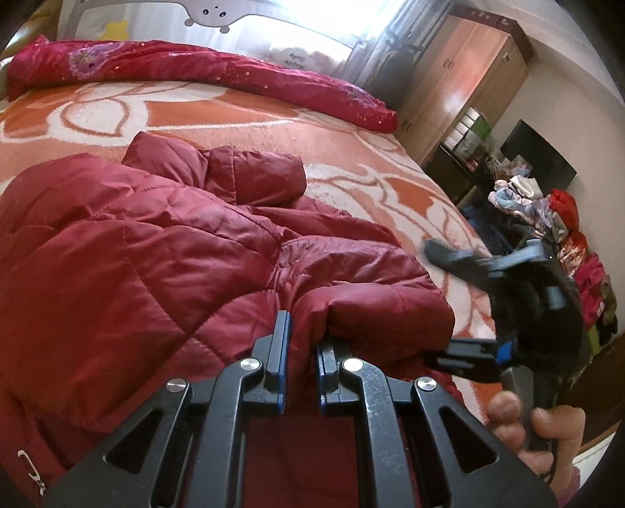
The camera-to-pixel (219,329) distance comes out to 113 millimetres.
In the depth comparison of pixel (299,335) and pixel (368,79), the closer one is pixel (299,335).
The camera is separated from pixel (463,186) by 1483 millimetres.
